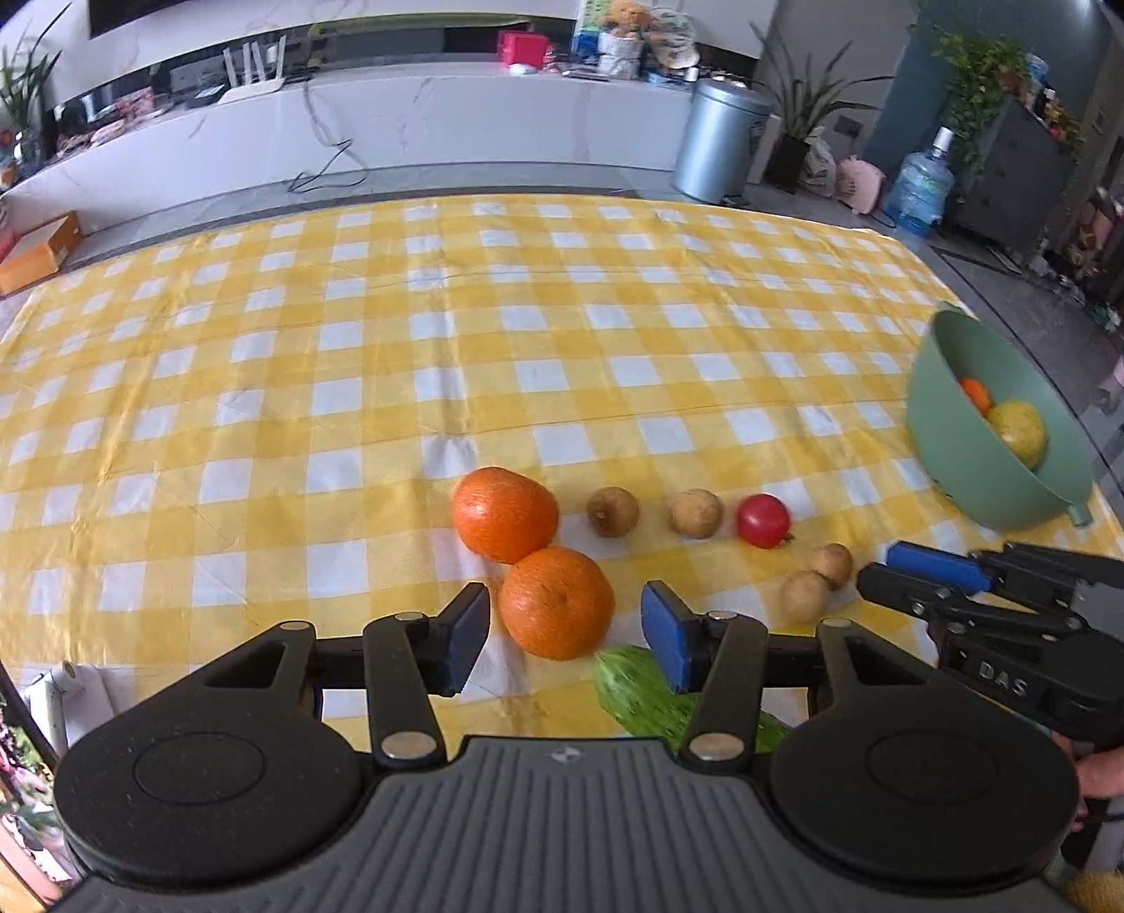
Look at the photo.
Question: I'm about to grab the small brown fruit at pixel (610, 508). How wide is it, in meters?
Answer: 0.025 meters

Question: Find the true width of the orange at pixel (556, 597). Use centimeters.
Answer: 4.6 centimeters

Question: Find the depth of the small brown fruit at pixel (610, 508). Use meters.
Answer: 0.251 meters

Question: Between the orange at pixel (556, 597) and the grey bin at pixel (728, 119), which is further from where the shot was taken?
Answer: the grey bin

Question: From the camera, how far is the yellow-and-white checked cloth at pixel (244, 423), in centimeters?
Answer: 26.8 centimeters

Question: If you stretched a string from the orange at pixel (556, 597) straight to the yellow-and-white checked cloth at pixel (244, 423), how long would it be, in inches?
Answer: 8.4 inches

